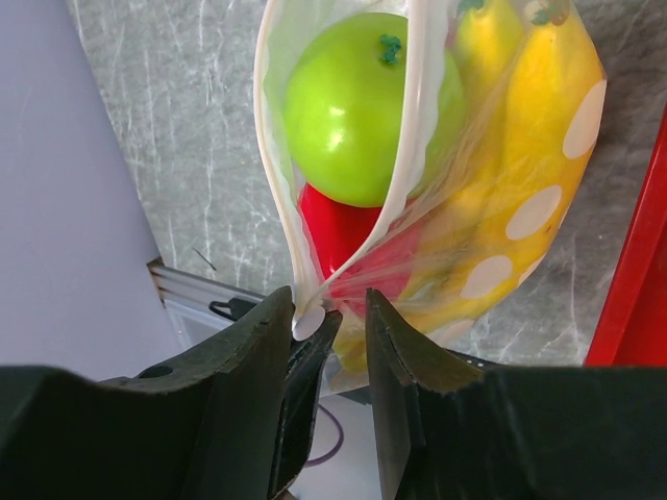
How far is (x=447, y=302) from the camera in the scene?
200mm

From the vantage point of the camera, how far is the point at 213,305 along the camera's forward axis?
60.8cm

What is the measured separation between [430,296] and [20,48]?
0.60 metres

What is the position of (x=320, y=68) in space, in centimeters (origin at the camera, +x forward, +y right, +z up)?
(15.3, -0.8, 6.7)

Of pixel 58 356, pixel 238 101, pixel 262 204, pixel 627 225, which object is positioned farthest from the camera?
pixel 58 356

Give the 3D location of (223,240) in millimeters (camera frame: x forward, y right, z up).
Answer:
(548, -158, 11)

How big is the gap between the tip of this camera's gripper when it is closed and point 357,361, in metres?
0.07

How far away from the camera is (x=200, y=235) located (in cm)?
57.5

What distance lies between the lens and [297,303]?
6.31 inches

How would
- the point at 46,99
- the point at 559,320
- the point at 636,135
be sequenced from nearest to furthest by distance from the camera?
1. the point at 636,135
2. the point at 559,320
3. the point at 46,99

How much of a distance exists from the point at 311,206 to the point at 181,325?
61.8cm

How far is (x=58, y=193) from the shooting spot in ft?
1.84

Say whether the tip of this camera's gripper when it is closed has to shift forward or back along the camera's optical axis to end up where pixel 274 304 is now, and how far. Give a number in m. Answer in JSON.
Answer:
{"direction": "back", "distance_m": 0.025}

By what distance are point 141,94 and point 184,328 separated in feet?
1.32

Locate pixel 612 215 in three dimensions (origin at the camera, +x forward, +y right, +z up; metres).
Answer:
(0.281, 0.188, 0.023)

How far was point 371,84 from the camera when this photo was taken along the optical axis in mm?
149

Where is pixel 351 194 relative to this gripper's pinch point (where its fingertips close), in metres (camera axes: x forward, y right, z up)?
(0.023, 0.010, 0.041)

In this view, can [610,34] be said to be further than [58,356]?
No

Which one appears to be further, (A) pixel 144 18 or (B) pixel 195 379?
(A) pixel 144 18

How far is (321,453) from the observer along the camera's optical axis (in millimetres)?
644

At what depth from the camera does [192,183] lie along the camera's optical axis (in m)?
0.53

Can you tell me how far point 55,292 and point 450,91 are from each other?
636mm

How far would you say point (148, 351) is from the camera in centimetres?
71.6

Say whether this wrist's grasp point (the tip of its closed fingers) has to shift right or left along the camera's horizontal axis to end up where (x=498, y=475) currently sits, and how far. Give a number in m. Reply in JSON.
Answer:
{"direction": "right", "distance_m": 0.019}

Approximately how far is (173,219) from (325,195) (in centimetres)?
47.2

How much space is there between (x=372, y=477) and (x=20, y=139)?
67.1 centimetres

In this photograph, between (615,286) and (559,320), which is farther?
(559,320)
